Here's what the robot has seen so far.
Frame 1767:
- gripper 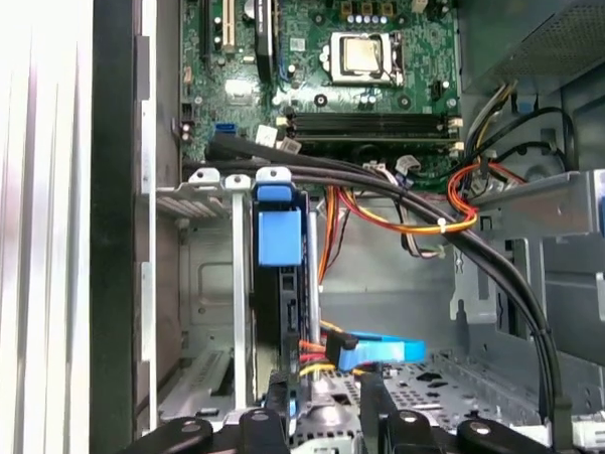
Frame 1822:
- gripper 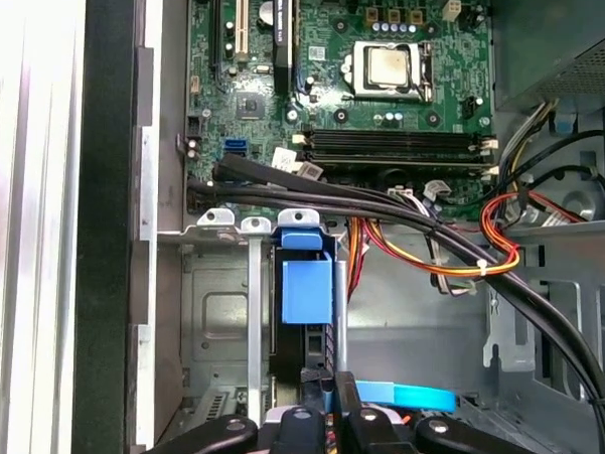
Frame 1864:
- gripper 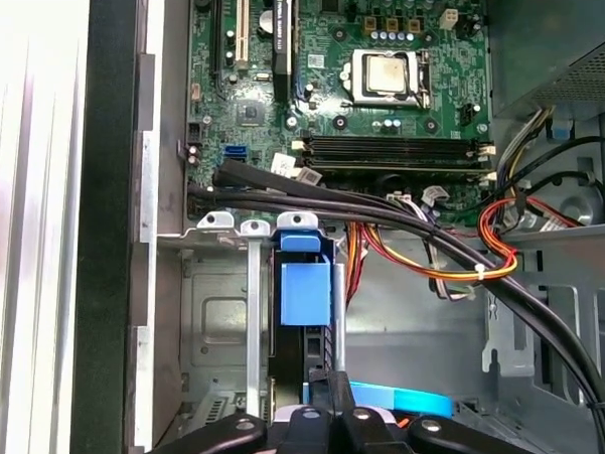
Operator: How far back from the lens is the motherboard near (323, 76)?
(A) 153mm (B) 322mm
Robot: (B)
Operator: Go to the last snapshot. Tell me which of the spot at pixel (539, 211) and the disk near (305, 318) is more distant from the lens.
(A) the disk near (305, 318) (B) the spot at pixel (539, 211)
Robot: (B)
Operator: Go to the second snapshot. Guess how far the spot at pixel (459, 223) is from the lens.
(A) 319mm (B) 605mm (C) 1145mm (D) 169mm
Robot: (A)
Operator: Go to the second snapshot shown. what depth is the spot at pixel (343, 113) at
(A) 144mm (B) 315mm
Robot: (B)
